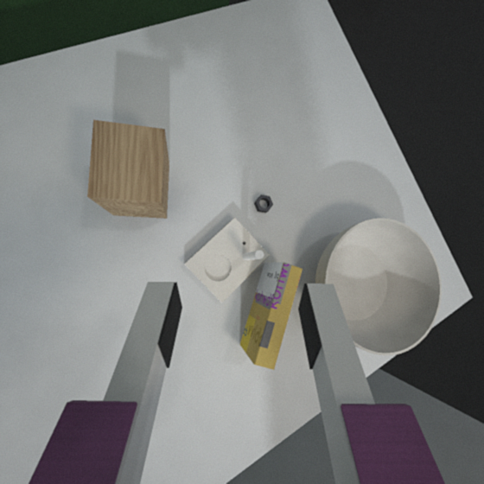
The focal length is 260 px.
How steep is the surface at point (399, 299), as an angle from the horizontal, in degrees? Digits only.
53
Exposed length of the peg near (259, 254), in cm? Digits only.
5
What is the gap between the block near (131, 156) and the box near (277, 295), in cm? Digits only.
13
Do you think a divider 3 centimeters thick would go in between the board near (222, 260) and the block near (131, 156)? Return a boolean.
True
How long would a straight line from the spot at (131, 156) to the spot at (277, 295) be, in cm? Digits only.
18
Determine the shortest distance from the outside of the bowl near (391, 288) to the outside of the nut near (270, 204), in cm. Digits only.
8
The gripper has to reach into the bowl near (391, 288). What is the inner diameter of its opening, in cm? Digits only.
14
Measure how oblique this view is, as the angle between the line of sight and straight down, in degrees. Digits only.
14
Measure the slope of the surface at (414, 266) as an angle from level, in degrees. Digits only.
71
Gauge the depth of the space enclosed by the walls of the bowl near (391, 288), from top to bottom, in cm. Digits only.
5
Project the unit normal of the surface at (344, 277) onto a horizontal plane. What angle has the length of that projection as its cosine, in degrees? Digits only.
90
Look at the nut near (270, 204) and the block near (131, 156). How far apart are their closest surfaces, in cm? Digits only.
10
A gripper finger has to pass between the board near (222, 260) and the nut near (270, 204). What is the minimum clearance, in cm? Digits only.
3
